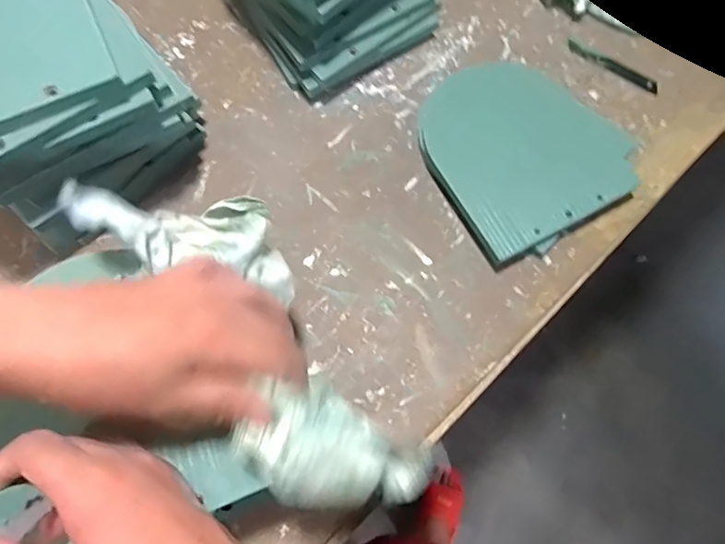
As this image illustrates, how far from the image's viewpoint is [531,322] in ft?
1.412

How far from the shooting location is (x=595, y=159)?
0.450m

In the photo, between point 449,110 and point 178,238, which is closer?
point 178,238

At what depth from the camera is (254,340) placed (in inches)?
10.24

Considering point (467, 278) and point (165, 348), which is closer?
point (165, 348)

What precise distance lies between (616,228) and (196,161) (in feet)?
1.267

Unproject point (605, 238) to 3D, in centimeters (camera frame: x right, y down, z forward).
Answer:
(21.6, -3.0, 45.5)

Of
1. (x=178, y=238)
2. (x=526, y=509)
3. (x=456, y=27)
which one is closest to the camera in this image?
(x=178, y=238)

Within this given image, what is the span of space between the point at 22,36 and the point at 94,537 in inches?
15.63

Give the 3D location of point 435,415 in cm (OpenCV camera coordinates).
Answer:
(5.8, 11.3, 40.6)

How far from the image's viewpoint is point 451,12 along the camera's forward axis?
1.773 feet

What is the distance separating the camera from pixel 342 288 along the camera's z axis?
1.441ft

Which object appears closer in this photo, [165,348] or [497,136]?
[165,348]

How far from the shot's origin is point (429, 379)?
41.4 centimetres

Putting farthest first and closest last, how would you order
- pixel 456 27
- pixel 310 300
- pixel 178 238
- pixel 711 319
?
pixel 711 319
pixel 456 27
pixel 310 300
pixel 178 238

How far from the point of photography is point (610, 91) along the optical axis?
50.5cm

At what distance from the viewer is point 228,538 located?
247 millimetres

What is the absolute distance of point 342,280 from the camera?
1.448 feet

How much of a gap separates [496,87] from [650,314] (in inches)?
62.71

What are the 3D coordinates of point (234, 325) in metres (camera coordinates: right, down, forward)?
(-0.064, 0.027, 0.255)

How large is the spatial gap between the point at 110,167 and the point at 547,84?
38.9 cm

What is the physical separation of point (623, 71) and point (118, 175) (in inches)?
19.10
